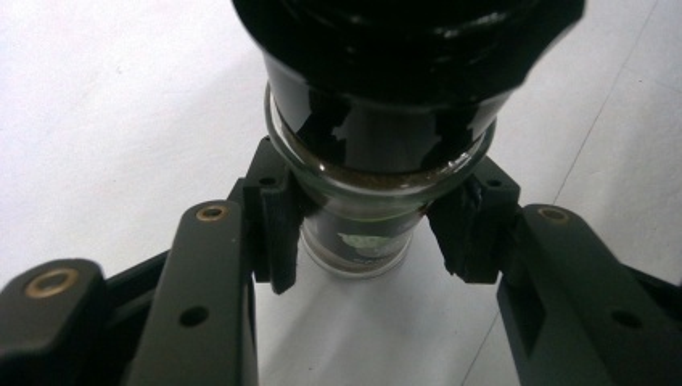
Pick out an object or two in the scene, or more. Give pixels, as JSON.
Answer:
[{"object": "small glass jar", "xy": [365, 188]}]

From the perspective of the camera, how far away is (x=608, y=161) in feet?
0.487

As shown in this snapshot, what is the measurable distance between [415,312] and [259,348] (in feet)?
0.180

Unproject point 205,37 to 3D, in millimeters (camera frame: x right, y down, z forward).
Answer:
(-69, -78, 175)

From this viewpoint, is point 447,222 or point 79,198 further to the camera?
point 79,198

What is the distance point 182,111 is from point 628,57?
21.7 cm

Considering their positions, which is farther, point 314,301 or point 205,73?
point 205,73

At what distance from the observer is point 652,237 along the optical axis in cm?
13.5

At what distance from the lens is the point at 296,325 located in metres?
0.121

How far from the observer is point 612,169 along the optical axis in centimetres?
14.7

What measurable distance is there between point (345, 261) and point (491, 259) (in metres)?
0.045

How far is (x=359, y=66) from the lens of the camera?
0.034 m

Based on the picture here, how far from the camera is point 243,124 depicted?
15.4 centimetres

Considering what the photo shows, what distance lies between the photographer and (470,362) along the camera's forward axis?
0.382 ft

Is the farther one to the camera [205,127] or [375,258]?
[205,127]

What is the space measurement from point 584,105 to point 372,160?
16.1 centimetres

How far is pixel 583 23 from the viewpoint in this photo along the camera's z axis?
0.182 meters

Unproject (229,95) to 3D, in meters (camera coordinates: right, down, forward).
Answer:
(-0.052, -0.045, 0.160)
